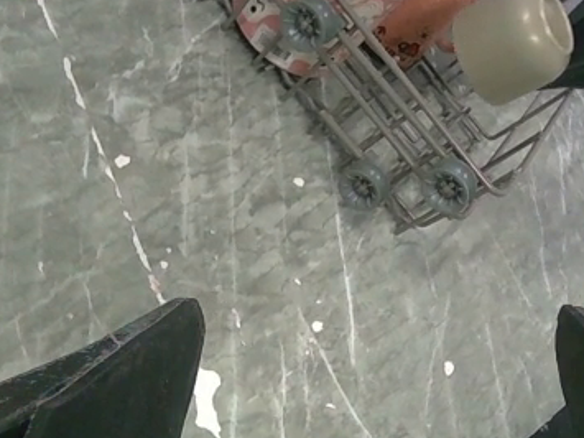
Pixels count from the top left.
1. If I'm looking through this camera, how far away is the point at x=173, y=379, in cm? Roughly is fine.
Roughly 14 cm.
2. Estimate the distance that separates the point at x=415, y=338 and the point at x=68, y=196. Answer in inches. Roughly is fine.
Roughly 9 in.
